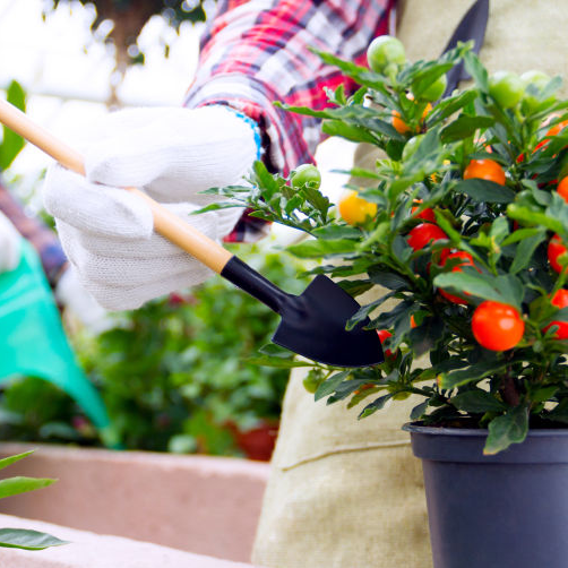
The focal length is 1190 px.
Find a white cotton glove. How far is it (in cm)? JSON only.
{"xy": [166, 179], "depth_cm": 68.3}
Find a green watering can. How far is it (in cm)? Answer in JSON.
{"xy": [13, 340], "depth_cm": 115.4}
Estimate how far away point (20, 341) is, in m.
1.157
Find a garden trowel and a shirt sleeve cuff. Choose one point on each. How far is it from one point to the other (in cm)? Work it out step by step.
Garden trowel: pixel (298, 312), depth ≈ 58.0 cm
Shirt sleeve cuff: pixel (265, 113), depth ≈ 72.0 cm
Difference in the image plane ≈ 12.0 cm
Depth difference = 72.0 − 58.0 = 14.0 cm
Total distance = √(difference in the image plane² + depth difference²) = √(12.0² + 14.0²) = 18.4 cm
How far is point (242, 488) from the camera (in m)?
1.269
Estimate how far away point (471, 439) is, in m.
0.507
